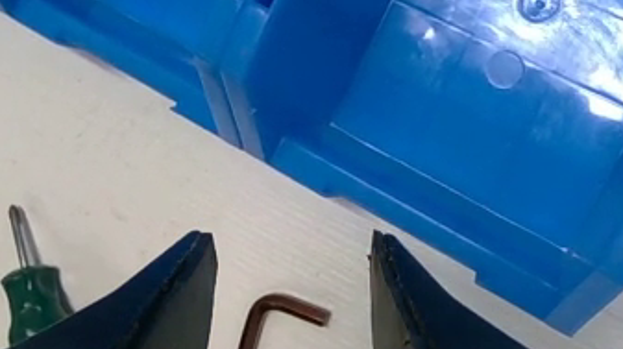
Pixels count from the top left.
If the arm adds an item to the left end of the row formed by the hex key near (287, 305) and the screwdriver near (39, 305), which one does it go next to, the screwdriver near (39, 305) or the hex key near (287, 305)?
(A) the screwdriver
(B) the hex key
-> (A) the screwdriver
If x increases rightward in the image, is the image x of the hex key near (287, 305) minus the image x of the screwdriver near (39, 305) negative or positive?
(A) positive
(B) negative
-> (A) positive
